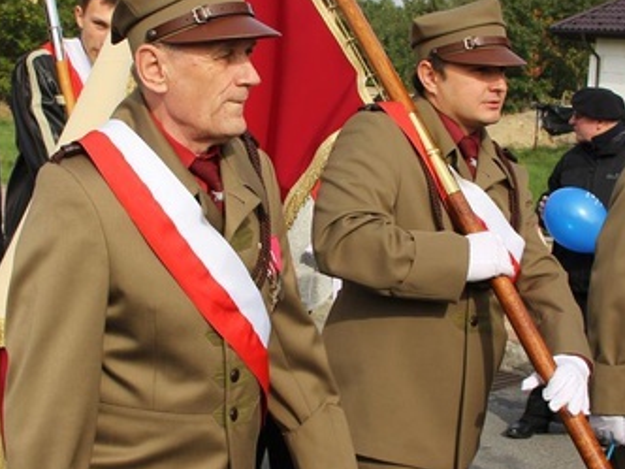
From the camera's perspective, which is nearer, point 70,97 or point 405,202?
point 405,202

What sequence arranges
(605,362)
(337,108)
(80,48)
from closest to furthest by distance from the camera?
1. (605,362)
2. (337,108)
3. (80,48)

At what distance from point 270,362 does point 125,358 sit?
0.38 metres

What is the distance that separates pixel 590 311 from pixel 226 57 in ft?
5.62

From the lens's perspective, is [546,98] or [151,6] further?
[546,98]

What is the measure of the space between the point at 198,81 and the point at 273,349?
61 centimetres

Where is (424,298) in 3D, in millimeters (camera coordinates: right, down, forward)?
(285, 163, 3083)

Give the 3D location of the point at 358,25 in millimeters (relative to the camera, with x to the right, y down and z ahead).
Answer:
(131, -594, 3441)

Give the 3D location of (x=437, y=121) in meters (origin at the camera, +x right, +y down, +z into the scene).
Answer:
(0.35, -0.32, 3.38)

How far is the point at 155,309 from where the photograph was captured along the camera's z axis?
233cm

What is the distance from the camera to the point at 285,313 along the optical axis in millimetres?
2664

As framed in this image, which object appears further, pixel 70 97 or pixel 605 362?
pixel 70 97

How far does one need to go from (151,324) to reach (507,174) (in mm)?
1511

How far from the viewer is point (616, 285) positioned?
3654 millimetres

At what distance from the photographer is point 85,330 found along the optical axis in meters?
2.24

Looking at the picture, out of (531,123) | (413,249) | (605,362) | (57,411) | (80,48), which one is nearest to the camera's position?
(57,411)

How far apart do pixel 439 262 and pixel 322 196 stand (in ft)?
1.29

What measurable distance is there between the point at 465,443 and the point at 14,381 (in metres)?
1.45

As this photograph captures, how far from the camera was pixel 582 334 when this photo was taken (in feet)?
11.0

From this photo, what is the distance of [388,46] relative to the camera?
23.2m

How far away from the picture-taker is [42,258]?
224cm

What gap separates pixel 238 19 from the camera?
96.2 inches

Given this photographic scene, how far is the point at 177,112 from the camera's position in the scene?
2458mm
